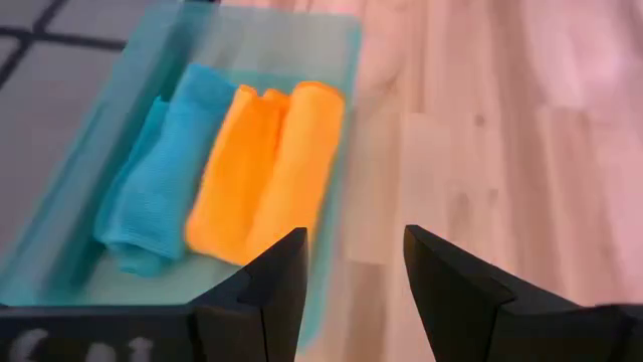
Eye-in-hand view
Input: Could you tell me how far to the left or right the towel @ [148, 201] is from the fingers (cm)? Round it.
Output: For the fingers to line up with the towel @ [148, 201], the hand should shift 14 centimetres left.
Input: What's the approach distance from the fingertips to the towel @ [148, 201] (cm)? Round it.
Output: The approach depth from the fingertips to the towel @ [148, 201] is about 12 centimetres.
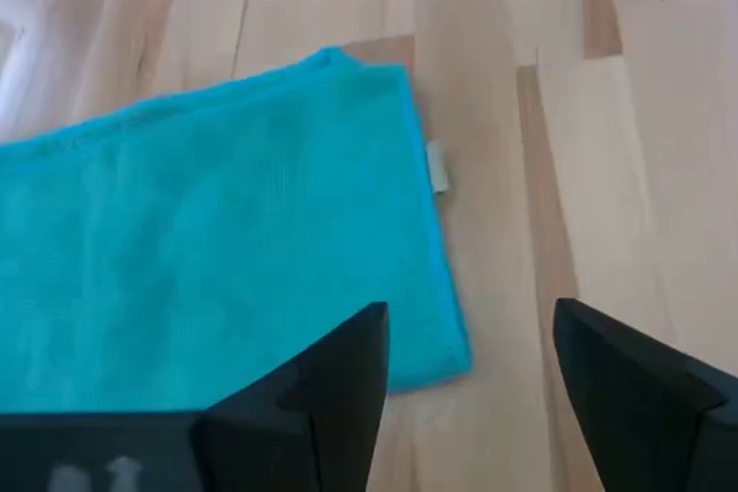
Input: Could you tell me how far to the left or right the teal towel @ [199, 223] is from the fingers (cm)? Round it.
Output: For the fingers to line up with the teal towel @ [199, 223], the hand should shift 11 centimetres left.
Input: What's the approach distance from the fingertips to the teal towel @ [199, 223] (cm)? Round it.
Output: The approach depth from the fingertips to the teal towel @ [199, 223] is about 9 centimetres.
